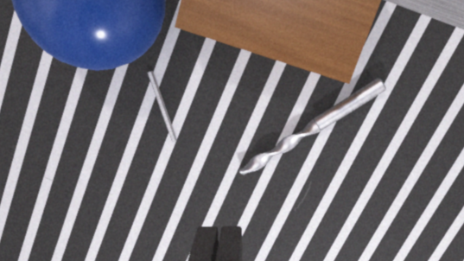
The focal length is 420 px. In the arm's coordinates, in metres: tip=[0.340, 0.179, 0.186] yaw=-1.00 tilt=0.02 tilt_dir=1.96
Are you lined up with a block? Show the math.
Block: at (287, 2)
Where the gripper would land: (250, 116)
Offset right in the picture ≈ 0.019 m
Offset up in the picture ≈ 0.061 m
Picture right, in the arm's axes = (cos(yaw), sin(yaw)) = (cos(-1.00), sin(-1.00)) = (0.540, -0.841)
Picture up, in the arm's axes = (-sin(yaw), cos(yaw)) = (0.841, 0.540)
Move = offset right × picture right + offset up × picture up = 0.019 × (0.540, -0.841) + 0.061 × (0.841, 0.540) = (0.062, 0.017) m
New position = tip + move = (0.340, 0.179) + (0.062, 0.017) = (0.402, 0.196) m
Length of the move = √(0.062² + 0.017²) = 0.064 m
Lined up (within 0.02 m)? 0.064 ≥ 0.02, so no
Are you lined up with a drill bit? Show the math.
Drill bit: at (318, 124)
Where the gripper would land: (250, 116)
Offset right in the picture ≈ 0.039 m
Offset up in the picture ≈ -0.002 m
Picture right, in the arm's axes = (cos(yaw), sin(yaw)) = (cos(-1.00), sin(-1.00)) = (0.540, -0.841)
Picture up, in the arm's axes = (-sin(yaw), cos(yaw)) = (0.841, 0.540)
Move = offset right × picture right + offset up × picture up = 0.039 × (0.540, -0.841) + (-0.002) × (0.841, 0.540) = (0.019, -0.034) m
New position = tip + move = (0.340, 0.179) + (0.019, -0.034) = (0.359, 0.145) m
Length of the move = √(0.019² + (-0.034)²) = 0.039 m
Lined up (within 0.02 m)? 0.039 ≥ 0.02, so no
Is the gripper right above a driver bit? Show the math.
Driver bit: at (162, 105)
Where the gripper would land: (250, 116)
Offset right in the picture ≈ -0.051 m
Offset up in the picture ≈ 0.008 m
Picture right, in the arm's axes = (cos(yaw), sin(yaw)) = (cos(-1.00), sin(-1.00)) = (0.540, -0.841)
Picture up, in the arm's axes = (-sin(yaw), cos(yaw)) = (0.841, 0.540)
Move = offset right × picture right + offset up × picture up = -0.051 × (0.540, -0.841) + 0.008 × (0.841, 0.540) = (-0.021, 0.047) m
New position = tip + move = (0.340, 0.179) + (-0.021, 0.047) = (0.319, 0.226) m
Length of the move = √((-0.021)² + 0.047²) = 0.051 m
Lined up (within 0.02 m)? 0.051 ≥ 0.02, so no
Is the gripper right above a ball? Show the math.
Ball: at (89, 2)
Where the gripper would land: (250, 116)
Offset right in the picture ≈ -0.060 m
Offset up in the picture ≈ 0.061 m
Picture right, in the arm's axes = (cos(yaw), sin(yaw)) = (cos(-1.00), sin(-1.00)) = (0.540, -0.841)
Picture up, in the arm's axes = (-sin(yaw), cos(yaw)) = (0.841, 0.540)
Move = offset right × picture right + offset up × picture up = -0.060 × (0.540, -0.841) + 0.061 × (0.841, 0.540) = (0.019, 0.083) m
New position = tip + move = (0.340, 0.179) + (0.019, 0.083) = (0.359, 0.262) m
Length of the move = √(0.019² + 0.083²) = 0.085 m
Lined up (within 0.02 m)? 0.085 ≥ 0.02, so no
